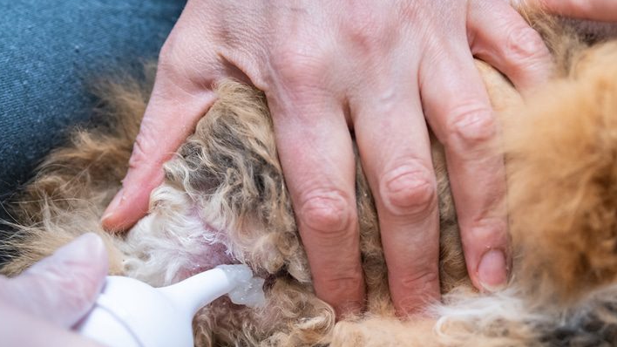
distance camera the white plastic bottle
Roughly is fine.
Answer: 415 millimeters.
